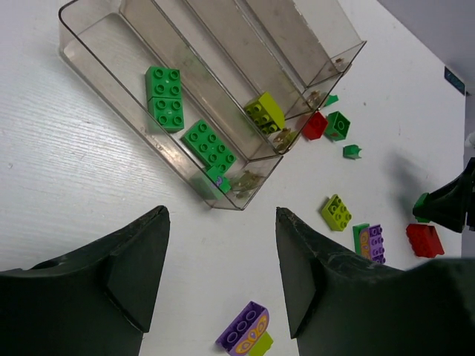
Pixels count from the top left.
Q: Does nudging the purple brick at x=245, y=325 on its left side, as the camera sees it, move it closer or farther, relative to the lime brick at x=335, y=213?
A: closer
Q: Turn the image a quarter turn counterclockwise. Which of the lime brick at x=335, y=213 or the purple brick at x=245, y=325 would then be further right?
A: the purple brick
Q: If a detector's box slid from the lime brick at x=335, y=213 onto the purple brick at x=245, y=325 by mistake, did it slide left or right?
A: left
